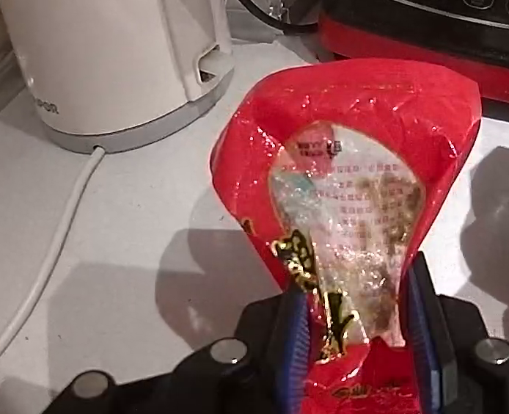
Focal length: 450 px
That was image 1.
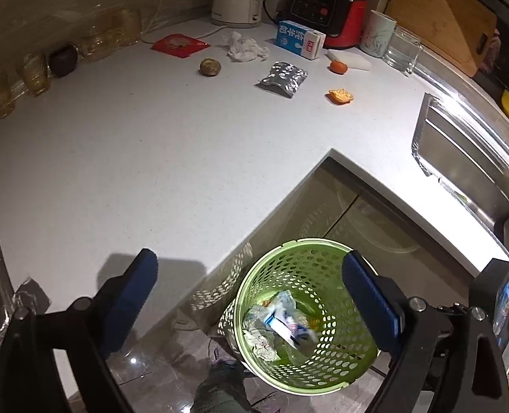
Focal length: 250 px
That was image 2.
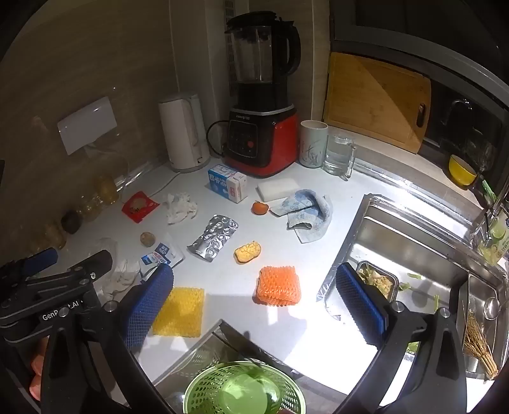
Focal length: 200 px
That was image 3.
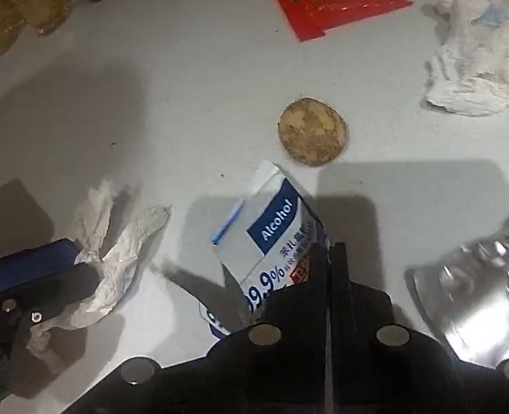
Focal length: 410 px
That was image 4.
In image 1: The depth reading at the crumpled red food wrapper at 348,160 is 11.3cm.
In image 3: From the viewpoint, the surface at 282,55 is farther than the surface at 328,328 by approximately 12.3cm.
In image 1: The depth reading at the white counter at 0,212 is 25.0cm.
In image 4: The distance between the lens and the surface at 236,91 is 25.6cm.
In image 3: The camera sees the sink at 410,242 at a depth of 45.6cm.
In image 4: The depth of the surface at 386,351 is 7.9cm.
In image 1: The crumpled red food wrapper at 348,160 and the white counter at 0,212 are 23.0cm apart.
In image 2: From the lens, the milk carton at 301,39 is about 44.4cm away.
